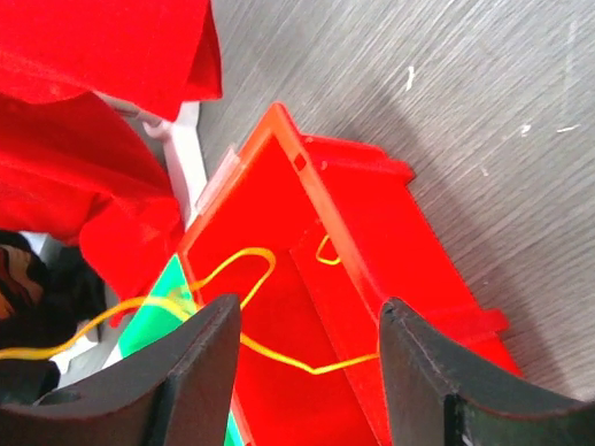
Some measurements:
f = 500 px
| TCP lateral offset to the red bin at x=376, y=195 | right 3 cm |
